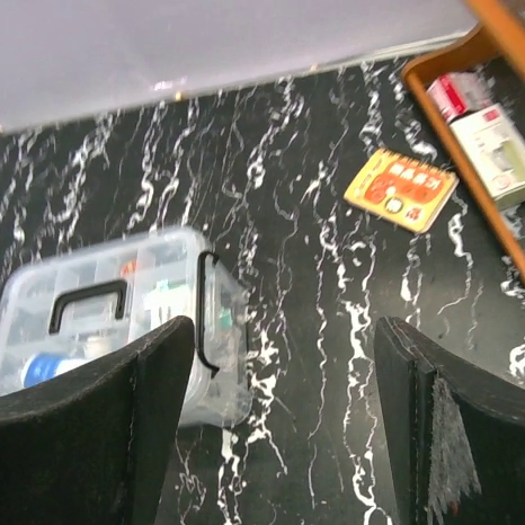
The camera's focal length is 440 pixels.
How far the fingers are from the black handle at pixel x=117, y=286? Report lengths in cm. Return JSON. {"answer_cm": 29.6}
